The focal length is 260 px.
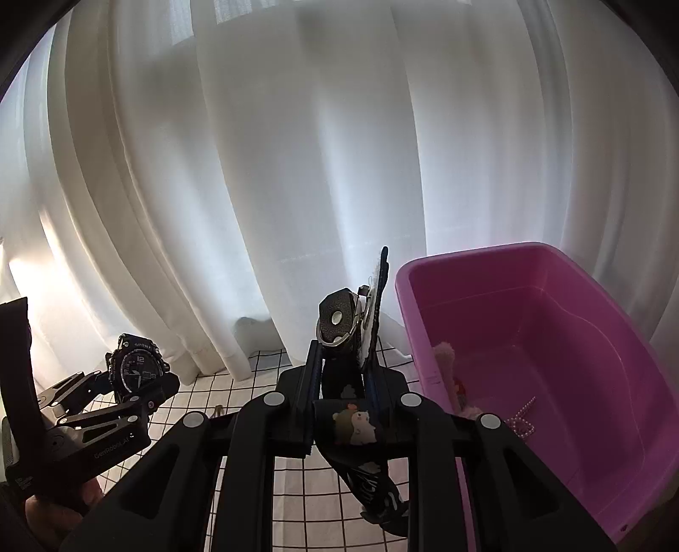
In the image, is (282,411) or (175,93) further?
(175,93)

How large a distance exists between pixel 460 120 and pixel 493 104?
2.20 inches

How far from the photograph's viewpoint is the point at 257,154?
0.21 metres

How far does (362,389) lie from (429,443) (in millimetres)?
50

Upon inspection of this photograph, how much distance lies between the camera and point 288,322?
0.33 meters

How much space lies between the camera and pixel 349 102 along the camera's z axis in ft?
0.78

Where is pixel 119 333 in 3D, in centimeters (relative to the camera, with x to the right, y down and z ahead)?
(-43.2, 8.7, 37.0)

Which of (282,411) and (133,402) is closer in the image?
(282,411)

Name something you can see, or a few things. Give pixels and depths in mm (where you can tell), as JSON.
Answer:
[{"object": "pink bin", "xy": [552, 361], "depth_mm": 286}, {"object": "fluffy pompom", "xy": [446, 361], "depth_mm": 223}, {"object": "badge clip", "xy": [340, 323], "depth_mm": 119}, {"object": "brown hair clip", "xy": [219, 410]}, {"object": "black lanyard", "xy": [354, 429], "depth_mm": 72}, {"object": "pearl hair clip", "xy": [520, 422], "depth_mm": 273}]

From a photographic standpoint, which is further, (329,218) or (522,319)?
(522,319)

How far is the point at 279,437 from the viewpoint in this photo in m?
0.07

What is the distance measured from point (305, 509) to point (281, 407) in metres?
0.30

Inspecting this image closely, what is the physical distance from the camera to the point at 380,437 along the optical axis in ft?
0.22

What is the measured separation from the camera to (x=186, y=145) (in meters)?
0.27

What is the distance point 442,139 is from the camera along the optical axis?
26.1 cm

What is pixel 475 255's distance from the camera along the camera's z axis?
307 millimetres

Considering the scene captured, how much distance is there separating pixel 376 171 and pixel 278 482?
418mm

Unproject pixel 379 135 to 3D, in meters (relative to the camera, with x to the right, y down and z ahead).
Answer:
(0.043, -0.171, 0.254)
